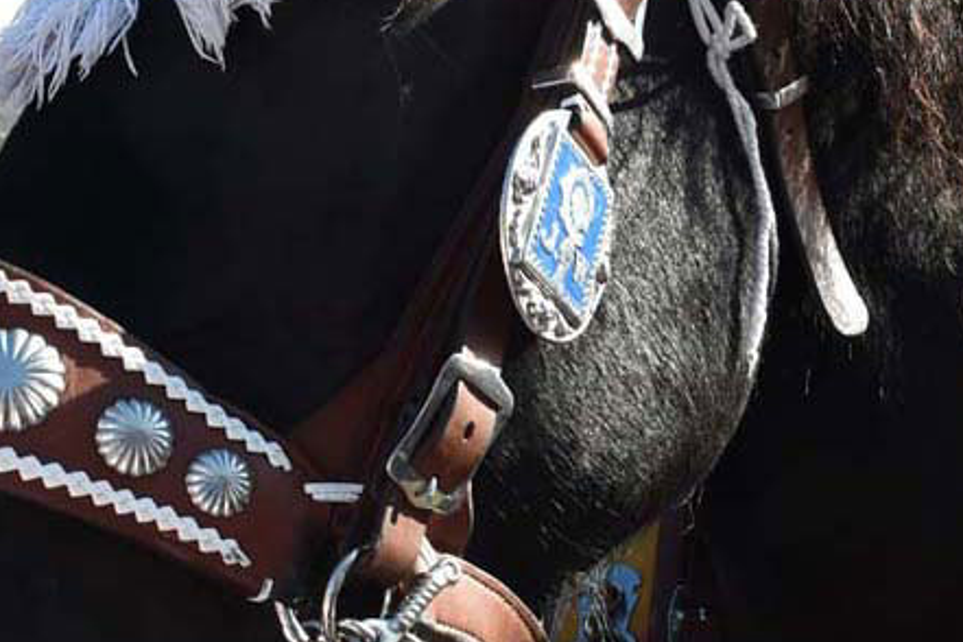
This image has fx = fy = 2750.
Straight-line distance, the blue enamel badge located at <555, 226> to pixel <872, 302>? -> It comes to 28.2 centimeters.
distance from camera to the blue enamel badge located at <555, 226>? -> Close to 151.3 centimeters.
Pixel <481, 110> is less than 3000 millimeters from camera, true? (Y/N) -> Y
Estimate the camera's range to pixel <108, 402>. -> Depth: 143.8 centimeters.
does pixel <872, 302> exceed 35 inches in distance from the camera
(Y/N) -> Y
